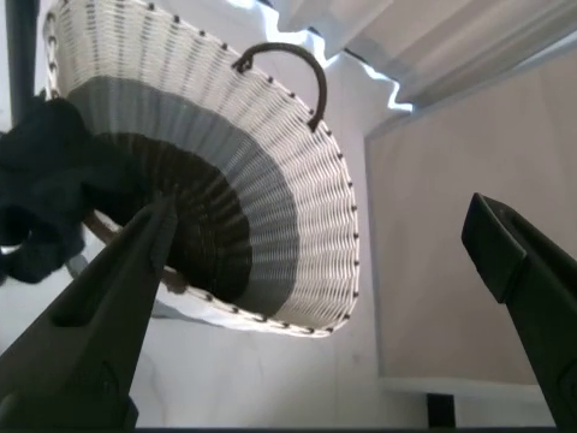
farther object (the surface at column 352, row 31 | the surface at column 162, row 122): the surface at column 352, row 31
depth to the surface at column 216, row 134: 699 millimeters
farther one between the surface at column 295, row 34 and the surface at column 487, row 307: the surface at column 295, row 34
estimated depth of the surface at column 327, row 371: 1021 millimeters
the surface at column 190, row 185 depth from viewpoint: 832 millimeters
